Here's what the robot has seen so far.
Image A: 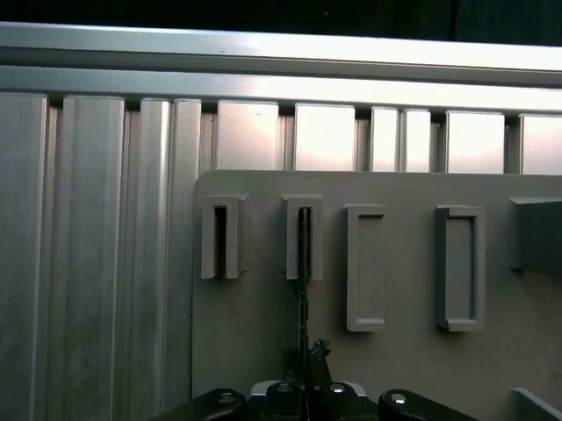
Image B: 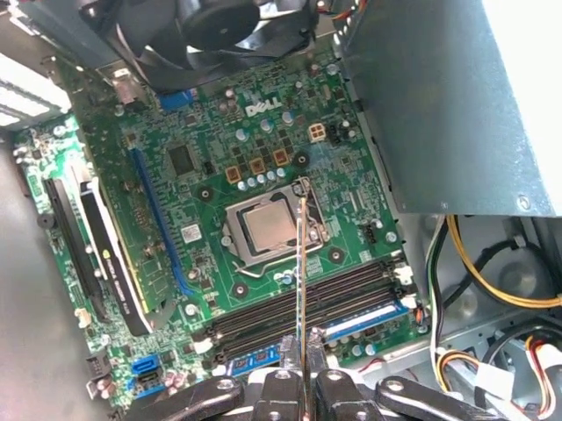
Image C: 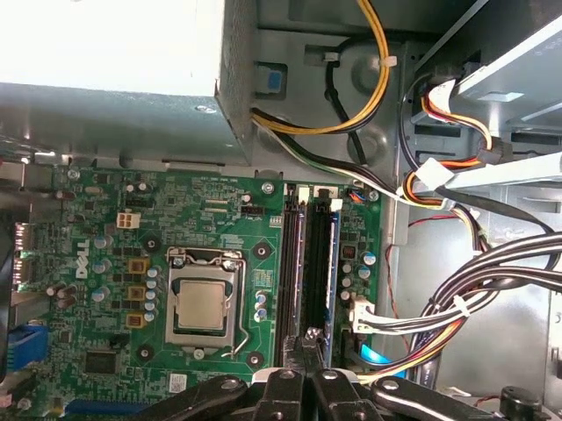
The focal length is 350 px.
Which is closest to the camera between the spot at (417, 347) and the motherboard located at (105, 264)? Closer: the spot at (417, 347)
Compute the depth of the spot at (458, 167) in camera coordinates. Looks like 0.185 metres.
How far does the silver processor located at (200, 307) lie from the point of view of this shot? Its depth is about 0.233 metres.
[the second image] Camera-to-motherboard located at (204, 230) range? I'd estimate 0.255 metres.
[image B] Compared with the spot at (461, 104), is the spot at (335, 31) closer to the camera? No
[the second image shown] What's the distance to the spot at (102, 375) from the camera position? Close to 0.243 metres.
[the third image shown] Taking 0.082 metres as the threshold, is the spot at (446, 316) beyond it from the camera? Yes
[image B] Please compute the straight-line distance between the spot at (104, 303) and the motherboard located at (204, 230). That's roughly 0.091 metres.
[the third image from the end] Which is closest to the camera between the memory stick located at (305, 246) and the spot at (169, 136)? The memory stick located at (305, 246).
